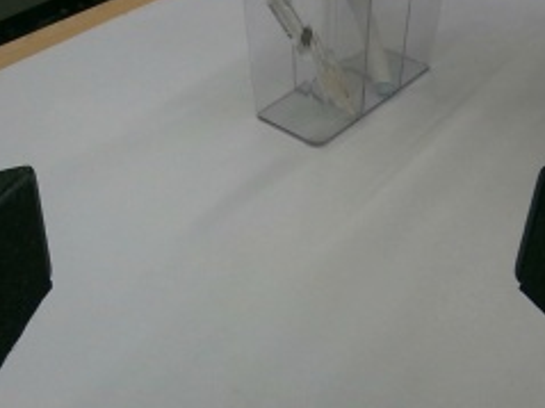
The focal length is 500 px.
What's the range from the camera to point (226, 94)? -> 366 mm
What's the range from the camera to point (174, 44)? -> 433 mm
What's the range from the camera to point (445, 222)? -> 258 mm
